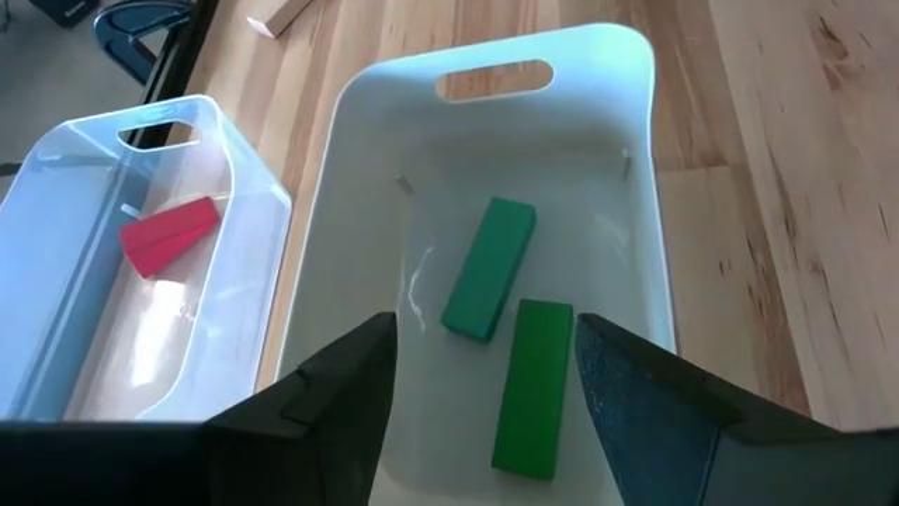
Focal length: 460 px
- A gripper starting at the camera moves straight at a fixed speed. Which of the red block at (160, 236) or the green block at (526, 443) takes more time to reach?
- the red block
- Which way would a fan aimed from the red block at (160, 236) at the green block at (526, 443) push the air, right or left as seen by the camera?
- right
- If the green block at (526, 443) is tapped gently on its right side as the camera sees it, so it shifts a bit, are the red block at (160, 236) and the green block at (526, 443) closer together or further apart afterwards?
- closer together
